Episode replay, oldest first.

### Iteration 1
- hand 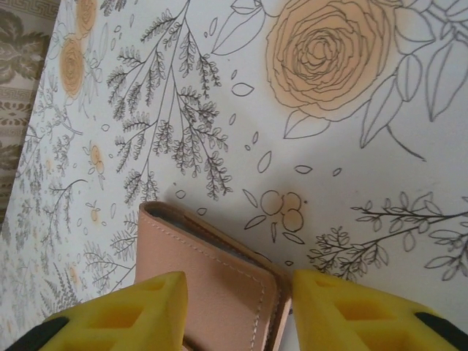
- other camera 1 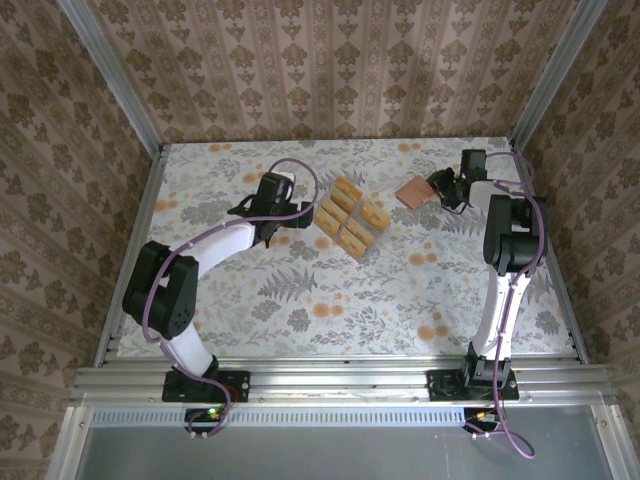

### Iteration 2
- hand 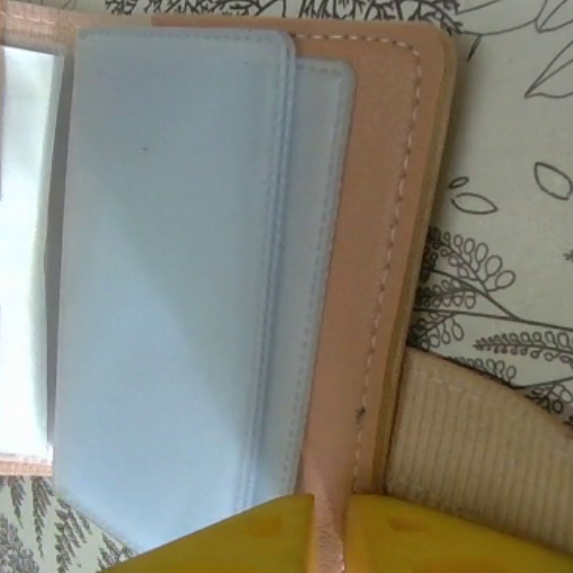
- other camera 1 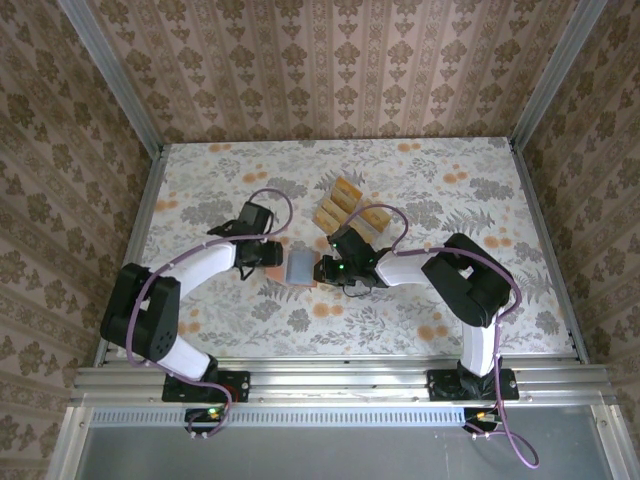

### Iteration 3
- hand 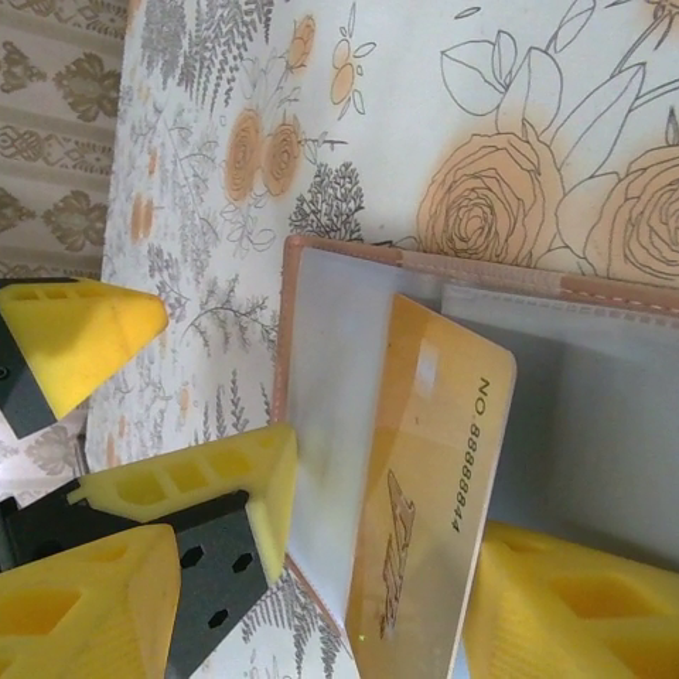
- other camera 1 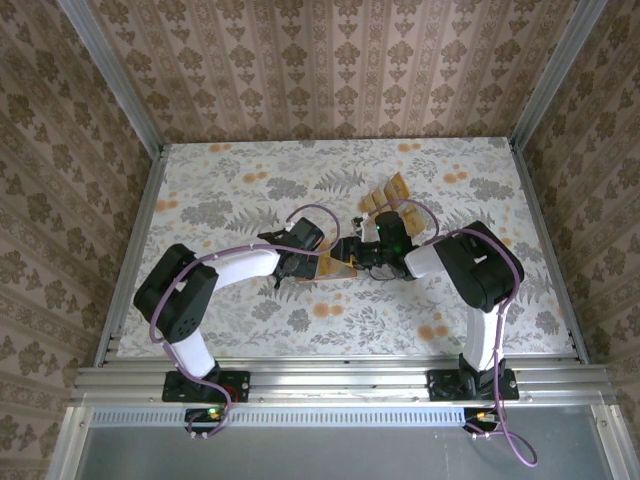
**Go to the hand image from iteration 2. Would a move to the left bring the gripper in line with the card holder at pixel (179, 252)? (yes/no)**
Yes

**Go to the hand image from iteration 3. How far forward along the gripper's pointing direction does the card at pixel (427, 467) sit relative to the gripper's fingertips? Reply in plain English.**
1.1 centimeters along the approach axis.

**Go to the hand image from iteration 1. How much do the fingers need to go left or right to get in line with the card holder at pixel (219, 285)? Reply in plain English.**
0.7 centimeters left, more or less.

